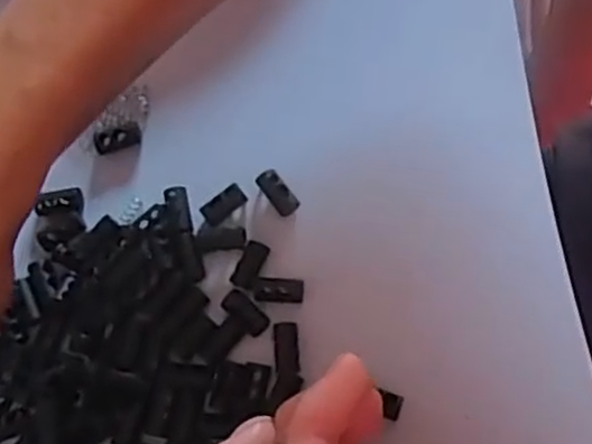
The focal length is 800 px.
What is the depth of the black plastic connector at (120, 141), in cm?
31.8
